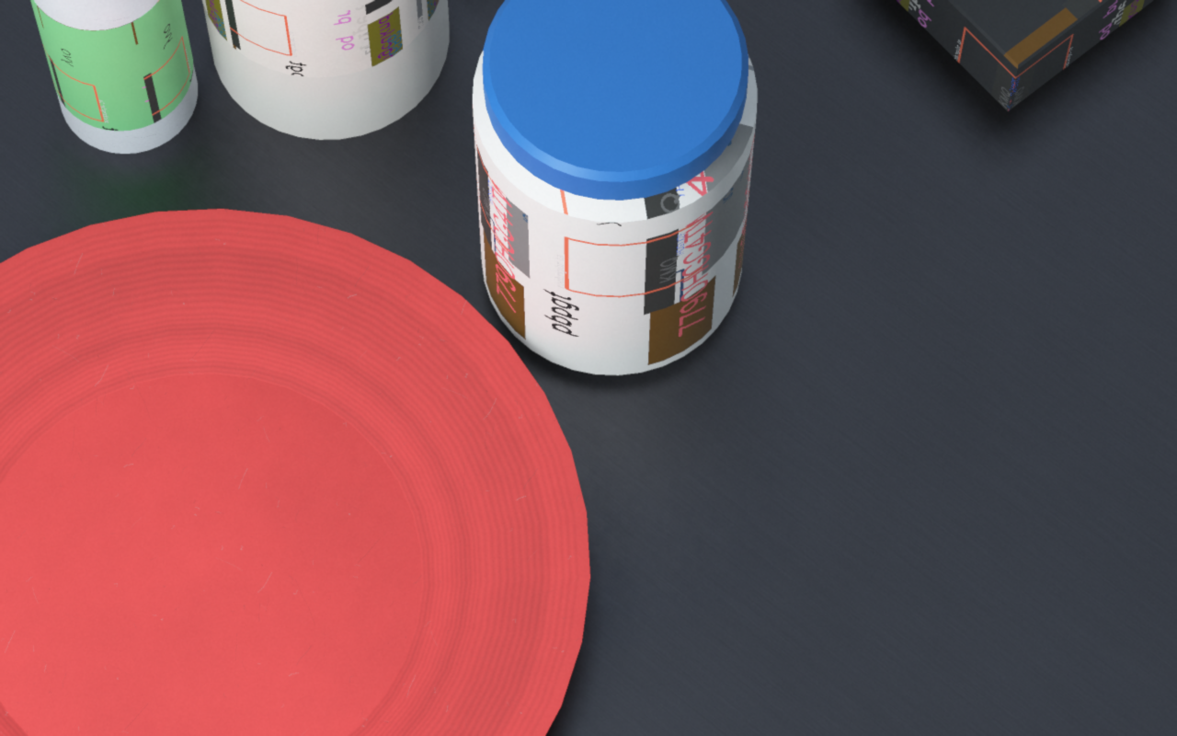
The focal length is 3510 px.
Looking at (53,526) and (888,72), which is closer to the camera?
(53,526)

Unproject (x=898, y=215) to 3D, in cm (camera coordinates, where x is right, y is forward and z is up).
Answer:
(9.7, 109.3, 4.7)

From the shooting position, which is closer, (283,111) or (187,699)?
(187,699)

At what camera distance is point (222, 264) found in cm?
107.0

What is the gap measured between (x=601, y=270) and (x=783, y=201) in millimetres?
114

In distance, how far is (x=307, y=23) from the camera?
103.8 centimetres

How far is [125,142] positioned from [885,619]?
279 millimetres

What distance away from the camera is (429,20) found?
1077mm

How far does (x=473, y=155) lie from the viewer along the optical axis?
110.1cm

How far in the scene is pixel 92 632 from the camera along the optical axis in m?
1.03

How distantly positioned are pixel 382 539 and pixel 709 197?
0.496 ft

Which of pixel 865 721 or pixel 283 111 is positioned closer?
pixel 865 721

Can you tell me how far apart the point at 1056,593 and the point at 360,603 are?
0.21 m

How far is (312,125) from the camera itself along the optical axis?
1096 mm

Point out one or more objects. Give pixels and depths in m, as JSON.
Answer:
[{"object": "jar", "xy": [613, 176], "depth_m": 0.955}]

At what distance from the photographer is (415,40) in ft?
3.52

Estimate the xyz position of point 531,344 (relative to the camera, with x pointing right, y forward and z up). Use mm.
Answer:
(-17, 1063, 7)

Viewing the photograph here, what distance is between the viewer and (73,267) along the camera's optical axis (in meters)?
1.07
